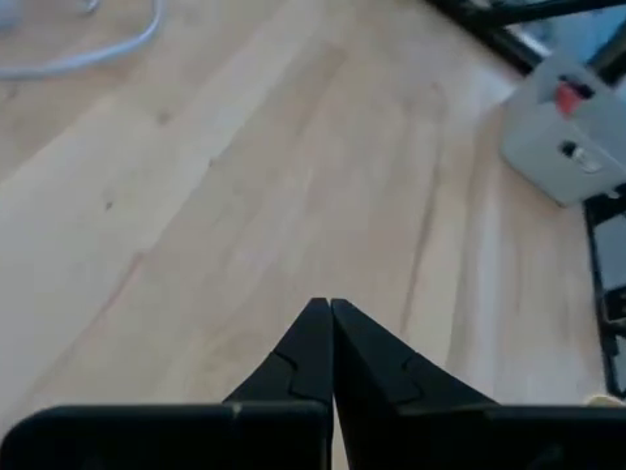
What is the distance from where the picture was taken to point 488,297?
40.1 centimetres

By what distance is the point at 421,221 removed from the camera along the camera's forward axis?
409mm

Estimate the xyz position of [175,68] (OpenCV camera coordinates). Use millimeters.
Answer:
(-117, -141, 353)

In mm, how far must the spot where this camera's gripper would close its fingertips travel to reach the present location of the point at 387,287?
245

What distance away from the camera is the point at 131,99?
1.034ft

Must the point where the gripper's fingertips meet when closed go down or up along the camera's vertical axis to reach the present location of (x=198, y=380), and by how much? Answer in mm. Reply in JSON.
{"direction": "down", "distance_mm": 65}

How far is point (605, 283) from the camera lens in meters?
0.513

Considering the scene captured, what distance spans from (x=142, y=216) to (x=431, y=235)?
259 millimetres

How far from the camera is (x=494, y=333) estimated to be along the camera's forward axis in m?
0.381

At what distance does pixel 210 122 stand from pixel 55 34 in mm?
132

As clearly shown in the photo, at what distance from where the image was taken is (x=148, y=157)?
0.298 metres

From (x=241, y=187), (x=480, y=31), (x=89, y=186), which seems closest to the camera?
(x=89, y=186)

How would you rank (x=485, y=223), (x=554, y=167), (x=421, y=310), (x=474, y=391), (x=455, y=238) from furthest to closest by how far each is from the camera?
(x=554, y=167), (x=485, y=223), (x=455, y=238), (x=421, y=310), (x=474, y=391)

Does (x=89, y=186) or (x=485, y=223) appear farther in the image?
(x=485, y=223)

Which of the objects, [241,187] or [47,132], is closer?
[47,132]

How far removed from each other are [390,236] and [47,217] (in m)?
0.264

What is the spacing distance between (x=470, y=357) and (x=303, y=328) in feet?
1.008

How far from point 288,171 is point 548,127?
32.4 cm

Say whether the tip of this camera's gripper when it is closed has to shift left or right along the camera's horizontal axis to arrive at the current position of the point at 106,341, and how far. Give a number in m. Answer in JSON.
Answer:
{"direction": "left", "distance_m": 0.119}

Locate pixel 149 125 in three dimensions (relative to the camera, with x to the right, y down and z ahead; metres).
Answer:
(-0.124, -0.082, 0.312)

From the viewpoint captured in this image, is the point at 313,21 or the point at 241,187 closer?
the point at 241,187

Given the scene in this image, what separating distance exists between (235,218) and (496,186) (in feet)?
1.107

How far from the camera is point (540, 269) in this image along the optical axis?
1.527 feet

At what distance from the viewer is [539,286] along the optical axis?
1.469ft

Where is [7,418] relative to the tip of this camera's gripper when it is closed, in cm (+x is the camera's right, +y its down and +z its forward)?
(-15.0, 6.7, 8.0)

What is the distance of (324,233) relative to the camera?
34.3cm

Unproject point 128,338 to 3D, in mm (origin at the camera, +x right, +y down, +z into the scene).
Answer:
(-106, 59, 234)
